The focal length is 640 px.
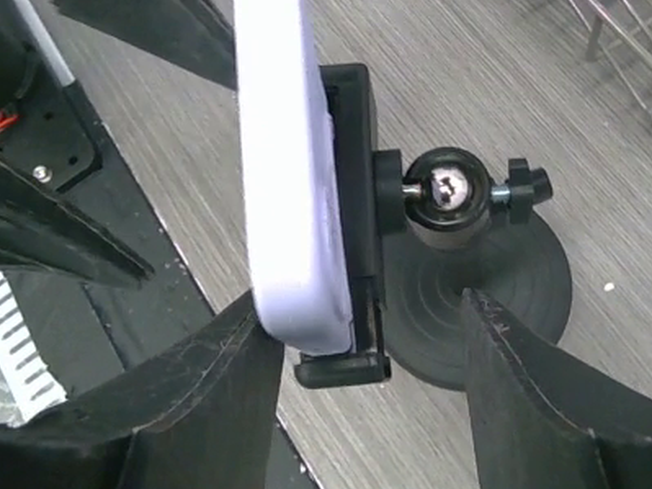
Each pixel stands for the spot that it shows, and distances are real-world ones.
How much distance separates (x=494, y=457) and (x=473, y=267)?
0.786ft

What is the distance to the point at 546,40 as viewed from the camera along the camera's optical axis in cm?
37.6

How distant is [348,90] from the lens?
0.599 ft

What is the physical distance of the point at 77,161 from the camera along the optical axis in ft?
1.41

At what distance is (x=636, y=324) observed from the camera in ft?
1.07

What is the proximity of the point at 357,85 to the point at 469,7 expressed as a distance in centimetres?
24.9

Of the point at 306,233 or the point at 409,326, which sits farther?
the point at 409,326

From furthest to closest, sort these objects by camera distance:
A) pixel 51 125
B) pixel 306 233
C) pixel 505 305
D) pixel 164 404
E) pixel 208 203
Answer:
1. pixel 51 125
2. pixel 208 203
3. pixel 505 305
4. pixel 306 233
5. pixel 164 404

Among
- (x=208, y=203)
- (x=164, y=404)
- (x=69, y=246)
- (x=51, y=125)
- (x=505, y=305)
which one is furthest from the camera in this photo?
(x=51, y=125)

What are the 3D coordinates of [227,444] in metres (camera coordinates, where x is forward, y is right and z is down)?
(0.098, -0.014, 0.030)

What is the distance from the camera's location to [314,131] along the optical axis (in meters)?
0.11

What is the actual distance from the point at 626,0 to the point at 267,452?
1.184 feet

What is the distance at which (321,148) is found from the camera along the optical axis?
0.384 ft

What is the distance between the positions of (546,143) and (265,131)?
0.29 metres

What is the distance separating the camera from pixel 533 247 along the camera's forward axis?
33.1 centimetres

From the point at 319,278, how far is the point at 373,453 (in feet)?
0.86

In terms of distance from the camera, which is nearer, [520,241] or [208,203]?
[520,241]

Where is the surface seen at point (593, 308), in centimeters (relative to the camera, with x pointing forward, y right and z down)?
(33.4, 14.4, 3.4)

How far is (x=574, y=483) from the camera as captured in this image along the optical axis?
6.1 centimetres

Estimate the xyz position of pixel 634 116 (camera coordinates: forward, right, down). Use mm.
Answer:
(353, 179, -74)

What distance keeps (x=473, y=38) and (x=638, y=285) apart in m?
0.18

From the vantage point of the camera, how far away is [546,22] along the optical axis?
37.9 cm

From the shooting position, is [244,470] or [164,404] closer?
[164,404]
